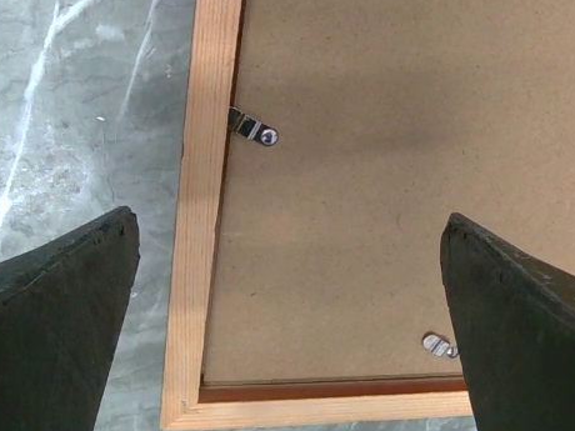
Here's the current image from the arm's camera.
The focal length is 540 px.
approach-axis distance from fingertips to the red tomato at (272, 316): not in view
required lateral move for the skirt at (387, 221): can't see any skirt
sideways move to the pale wooden rail at (214, 103): left by 2.9 cm
